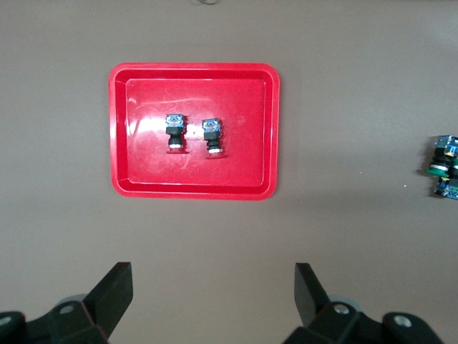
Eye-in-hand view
| fingertips to the red tray at pixel column 243, row 143 | 35 millimetres to the right / 90 millimetres up / 415 millimetres forward |
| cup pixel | not in this picture |
